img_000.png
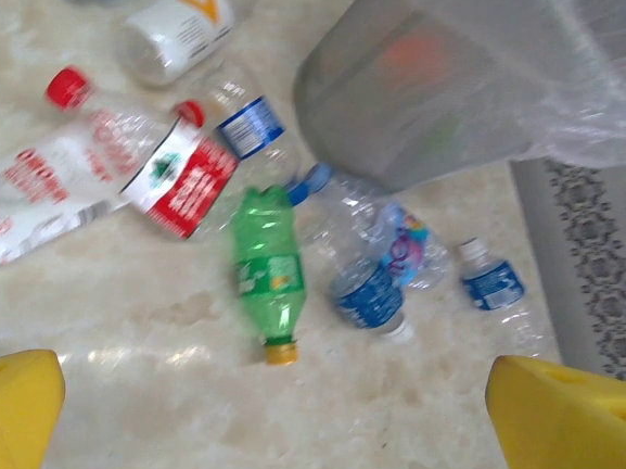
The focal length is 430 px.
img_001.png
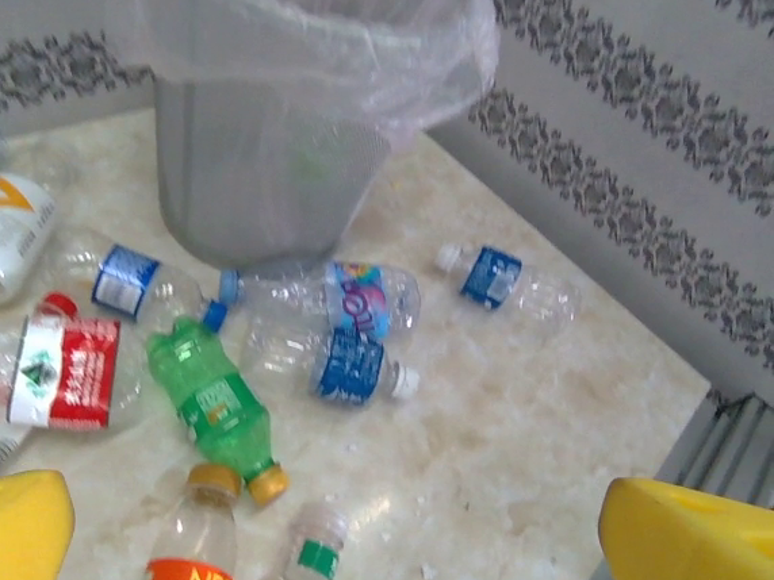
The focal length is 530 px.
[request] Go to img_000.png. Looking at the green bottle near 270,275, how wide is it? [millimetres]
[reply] around 58 mm
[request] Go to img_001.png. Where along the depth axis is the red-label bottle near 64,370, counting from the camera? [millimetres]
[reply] around 383 mm
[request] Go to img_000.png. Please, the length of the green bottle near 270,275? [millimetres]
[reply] around 158 mm
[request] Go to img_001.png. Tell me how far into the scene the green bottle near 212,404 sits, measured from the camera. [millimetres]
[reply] around 398 mm
